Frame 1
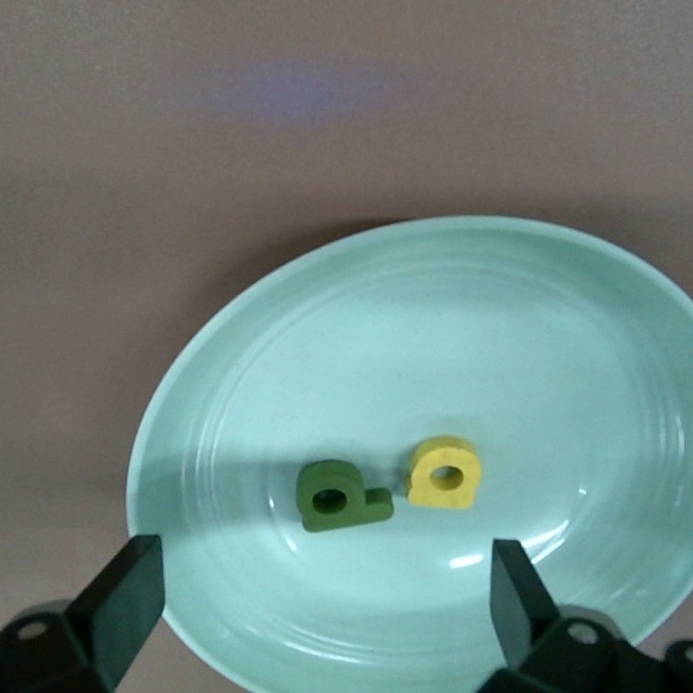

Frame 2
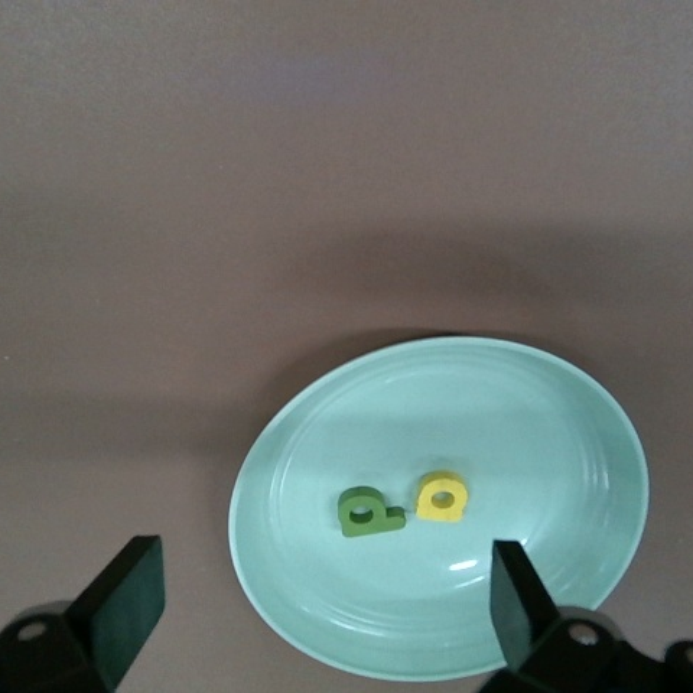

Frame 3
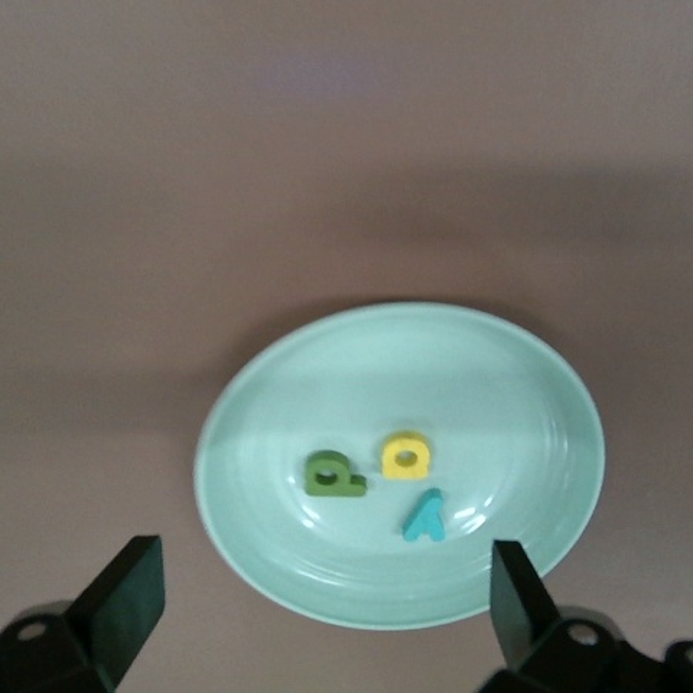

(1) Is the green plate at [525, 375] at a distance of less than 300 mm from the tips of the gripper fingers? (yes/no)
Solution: yes
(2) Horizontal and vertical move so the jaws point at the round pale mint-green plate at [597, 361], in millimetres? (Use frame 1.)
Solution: right 87 mm / up 53 mm
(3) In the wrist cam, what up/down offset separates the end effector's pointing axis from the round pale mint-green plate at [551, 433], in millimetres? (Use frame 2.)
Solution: up 6 mm
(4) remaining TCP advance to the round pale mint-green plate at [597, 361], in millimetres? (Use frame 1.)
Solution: 26 mm
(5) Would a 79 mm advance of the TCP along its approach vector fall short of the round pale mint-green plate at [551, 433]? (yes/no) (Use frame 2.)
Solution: yes
